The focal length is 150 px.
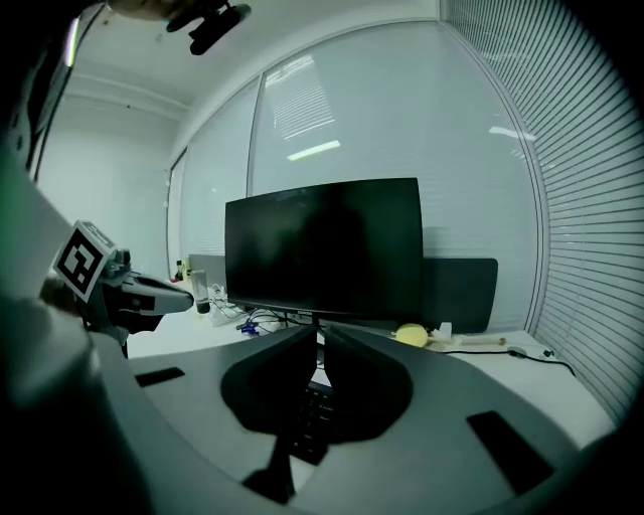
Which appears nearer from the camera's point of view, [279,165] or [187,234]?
[279,165]

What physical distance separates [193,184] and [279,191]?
1.416m

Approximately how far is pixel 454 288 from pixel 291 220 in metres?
0.516

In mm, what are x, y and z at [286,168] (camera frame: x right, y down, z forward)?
(-168, -405, 660)

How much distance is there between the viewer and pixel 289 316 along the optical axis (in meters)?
0.579

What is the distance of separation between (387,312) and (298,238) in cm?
31.0

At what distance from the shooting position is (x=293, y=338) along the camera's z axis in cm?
7.6

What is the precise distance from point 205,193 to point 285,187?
881 millimetres

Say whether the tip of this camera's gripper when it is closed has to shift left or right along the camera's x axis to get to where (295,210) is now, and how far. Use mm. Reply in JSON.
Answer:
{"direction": "left", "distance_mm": 69}

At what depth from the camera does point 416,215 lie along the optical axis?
1.116 feet

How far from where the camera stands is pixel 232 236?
49.1cm

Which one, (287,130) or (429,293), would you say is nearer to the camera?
(429,293)

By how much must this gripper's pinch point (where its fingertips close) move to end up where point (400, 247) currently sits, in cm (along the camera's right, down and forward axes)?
(20.3, -6.7, 24.5)

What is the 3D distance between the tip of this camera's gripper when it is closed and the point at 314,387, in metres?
0.243

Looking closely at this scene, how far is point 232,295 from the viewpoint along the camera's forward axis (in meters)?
0.493

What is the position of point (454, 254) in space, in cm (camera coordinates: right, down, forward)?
(42.5, 0.5, 39.7)

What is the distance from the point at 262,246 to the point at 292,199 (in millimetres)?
172

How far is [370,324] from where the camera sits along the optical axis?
18.82 inches

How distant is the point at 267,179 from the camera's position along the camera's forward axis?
0.719 m

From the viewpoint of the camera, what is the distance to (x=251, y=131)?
77.5cm

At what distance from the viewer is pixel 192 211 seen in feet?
3.776

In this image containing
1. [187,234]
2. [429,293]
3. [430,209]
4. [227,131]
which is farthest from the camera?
[187,234]

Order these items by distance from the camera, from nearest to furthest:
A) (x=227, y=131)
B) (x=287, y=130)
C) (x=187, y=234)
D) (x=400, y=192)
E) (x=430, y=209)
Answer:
(x=400, y=192), (x=430, y=209), (x=287, y=130), (x=227, y=131), (x=187, y=234)

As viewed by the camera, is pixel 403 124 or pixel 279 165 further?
pixel 279 165

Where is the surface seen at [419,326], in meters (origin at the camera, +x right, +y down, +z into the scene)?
(0.274, 0.205, 0.361)

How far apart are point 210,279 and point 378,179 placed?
1216mm

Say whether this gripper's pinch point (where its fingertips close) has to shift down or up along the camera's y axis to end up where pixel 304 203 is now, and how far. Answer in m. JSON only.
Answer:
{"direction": "up", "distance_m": 0.194}
